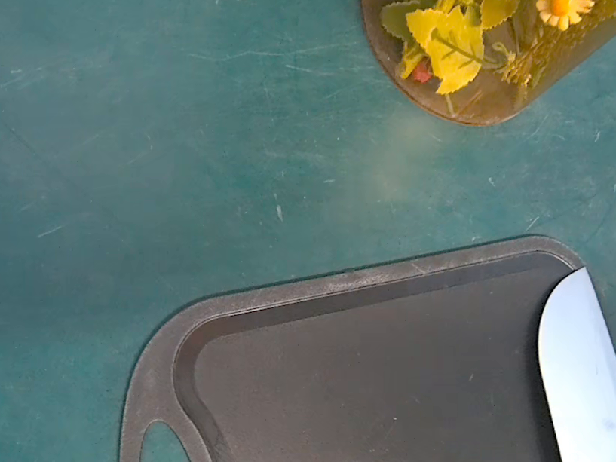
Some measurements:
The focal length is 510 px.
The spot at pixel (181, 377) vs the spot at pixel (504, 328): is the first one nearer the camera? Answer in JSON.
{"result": true}
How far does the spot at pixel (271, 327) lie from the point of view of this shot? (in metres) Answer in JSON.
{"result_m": 0.270}
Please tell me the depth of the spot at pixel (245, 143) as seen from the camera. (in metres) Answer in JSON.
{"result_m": 0.298}
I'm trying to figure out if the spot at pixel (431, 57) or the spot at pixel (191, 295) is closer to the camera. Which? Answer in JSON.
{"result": "spot at pixel (191, 295)"}
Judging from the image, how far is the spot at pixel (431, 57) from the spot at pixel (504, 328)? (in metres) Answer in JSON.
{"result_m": 0.158}
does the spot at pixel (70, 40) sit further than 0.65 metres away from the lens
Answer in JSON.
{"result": false}
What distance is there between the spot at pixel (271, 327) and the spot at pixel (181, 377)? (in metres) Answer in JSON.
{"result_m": 0.054}
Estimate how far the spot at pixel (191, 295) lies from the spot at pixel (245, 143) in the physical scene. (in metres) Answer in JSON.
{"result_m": 0.089}
